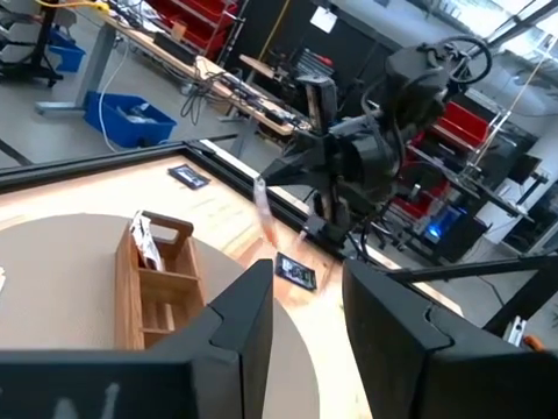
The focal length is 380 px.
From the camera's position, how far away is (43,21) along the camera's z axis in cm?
254.0

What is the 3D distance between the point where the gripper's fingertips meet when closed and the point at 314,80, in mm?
318

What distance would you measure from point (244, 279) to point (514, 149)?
449.4 centimetres

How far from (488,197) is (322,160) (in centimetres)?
370.2

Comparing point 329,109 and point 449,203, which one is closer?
point 329,109

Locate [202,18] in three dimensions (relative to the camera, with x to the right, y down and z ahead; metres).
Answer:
(-0.844, -2.113, 4.143)

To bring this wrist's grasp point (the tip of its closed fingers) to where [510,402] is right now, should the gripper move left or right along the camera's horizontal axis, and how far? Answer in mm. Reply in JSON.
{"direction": "right", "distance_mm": 17}

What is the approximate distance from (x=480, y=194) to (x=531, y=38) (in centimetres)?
182.6

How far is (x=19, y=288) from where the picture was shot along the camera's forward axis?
1.099 ft

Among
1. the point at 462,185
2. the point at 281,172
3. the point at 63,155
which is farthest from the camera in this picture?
the point at 462,185

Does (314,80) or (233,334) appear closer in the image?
(233,334)

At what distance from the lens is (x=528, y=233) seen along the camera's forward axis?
419.6 centimetres

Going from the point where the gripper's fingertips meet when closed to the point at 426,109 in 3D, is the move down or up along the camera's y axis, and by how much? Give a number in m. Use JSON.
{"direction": "up", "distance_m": 0.129}

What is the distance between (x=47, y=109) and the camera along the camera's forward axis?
2.441 metres

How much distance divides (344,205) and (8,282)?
0.357 meters

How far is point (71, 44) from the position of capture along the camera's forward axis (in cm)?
305.8

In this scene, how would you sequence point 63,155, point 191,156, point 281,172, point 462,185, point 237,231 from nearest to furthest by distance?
point 281,172, point 237,231, point 191,156, point 63,155, point 462,185

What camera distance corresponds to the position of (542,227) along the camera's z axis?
13.774 ft

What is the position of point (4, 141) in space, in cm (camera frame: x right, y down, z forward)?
(-147.5, -36.5, 198.4)

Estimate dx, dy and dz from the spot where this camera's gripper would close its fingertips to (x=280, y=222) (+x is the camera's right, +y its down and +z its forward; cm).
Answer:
(-0.6, 0.7, 65.8)

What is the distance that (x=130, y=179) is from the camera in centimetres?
60.2

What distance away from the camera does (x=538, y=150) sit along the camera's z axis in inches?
162.93

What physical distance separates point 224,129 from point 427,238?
91.11 inches

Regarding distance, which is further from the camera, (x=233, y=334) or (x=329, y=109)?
(x=329, y=109)

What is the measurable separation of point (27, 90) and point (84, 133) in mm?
560

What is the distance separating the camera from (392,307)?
0.073m

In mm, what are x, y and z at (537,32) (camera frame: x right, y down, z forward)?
(2676, -1836, 3898)
